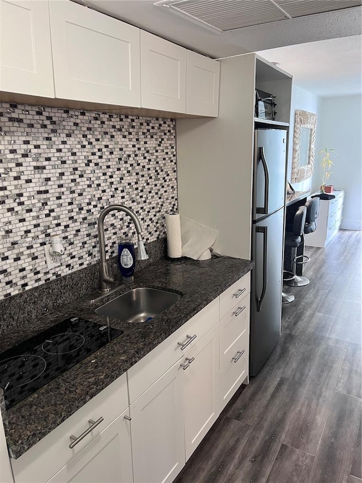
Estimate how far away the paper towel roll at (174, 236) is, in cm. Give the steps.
Edge pixels: (172, 214), (175, 258)
True size ≈ 29.5 cm
Size in the image = √((175 - 172)² + (258 - 214)²) = 44 px
Focal length ≈ 370 px
Depth = focal length × true size / size in the image = 370 × 29.5 / 44 = 248.1 cm
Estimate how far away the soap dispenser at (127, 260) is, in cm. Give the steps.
Edge pixels: (126, 239), (126, 281)
True size ≈ 23.5 cm
Size in the image = 281 - 239 = 42 px
Depth = focal length × true size / size in the image = 370 × 23.5 / 42 = 207.0 cm
